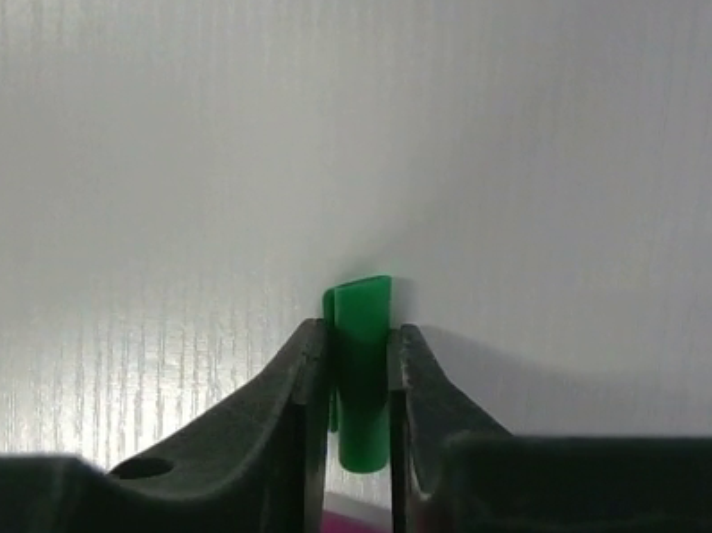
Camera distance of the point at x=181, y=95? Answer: 14.2 cm
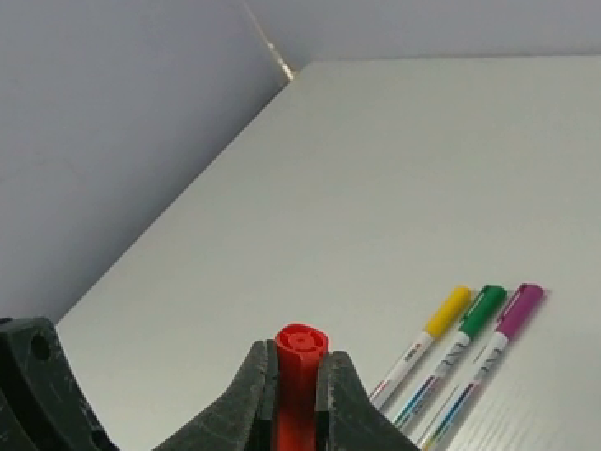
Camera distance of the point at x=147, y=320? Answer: 61.5 cm
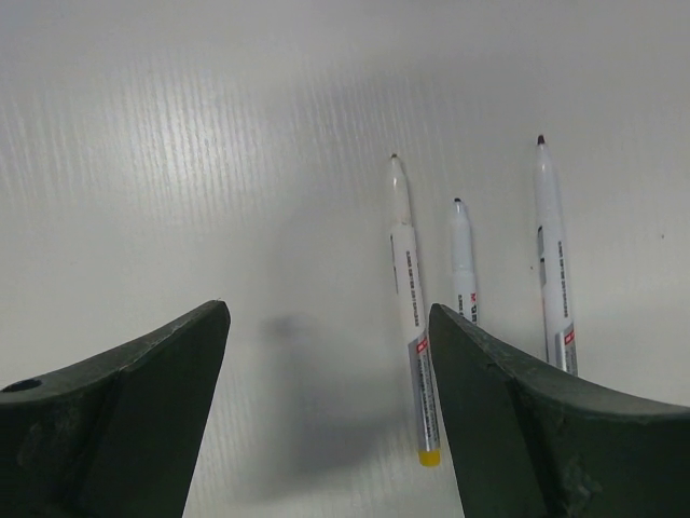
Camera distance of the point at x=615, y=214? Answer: 17.3 cm
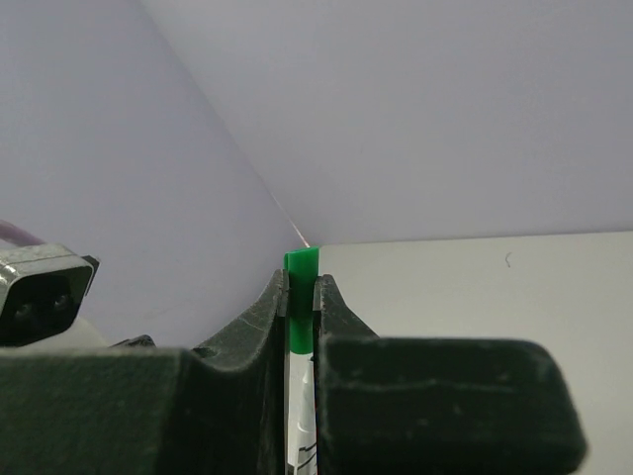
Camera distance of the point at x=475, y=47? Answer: 47.3 cm
